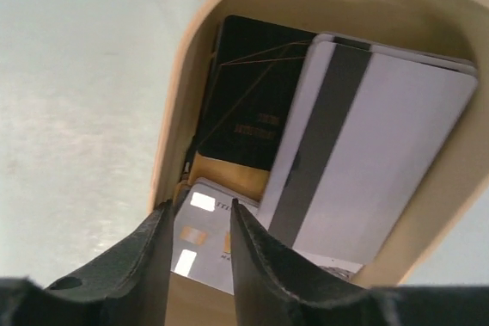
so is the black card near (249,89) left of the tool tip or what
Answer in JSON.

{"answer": false}

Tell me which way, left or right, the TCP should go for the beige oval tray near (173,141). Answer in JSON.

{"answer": "left"}

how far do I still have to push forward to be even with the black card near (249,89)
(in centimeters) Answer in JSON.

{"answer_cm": 3.2}

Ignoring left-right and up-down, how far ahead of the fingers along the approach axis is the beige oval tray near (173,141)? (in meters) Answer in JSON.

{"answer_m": 0.015}

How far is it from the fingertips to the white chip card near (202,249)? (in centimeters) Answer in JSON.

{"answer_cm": 3.2}

